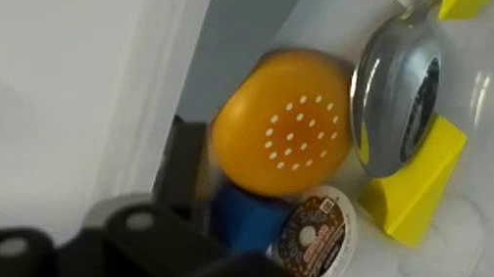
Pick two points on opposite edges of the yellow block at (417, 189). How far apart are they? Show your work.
True span ≈ 6.2 cm
Edges: (378, 227), (464, 145)
Span in the image = √((464 - 378)² + (227 - 145)²) = 119 px
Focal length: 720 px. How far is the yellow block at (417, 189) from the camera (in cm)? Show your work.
Distance from the camera = focal length · true span / span in the image = 720 · 6.2 / 119 = 37.5 cm
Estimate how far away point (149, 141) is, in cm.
32.9
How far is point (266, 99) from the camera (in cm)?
32.0
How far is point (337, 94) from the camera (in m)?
0.338
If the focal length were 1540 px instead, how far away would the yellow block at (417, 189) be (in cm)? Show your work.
Distance from the camera = focal length · true span / span in the image = 1540 · 6.2 / 119 = 80.2 cm
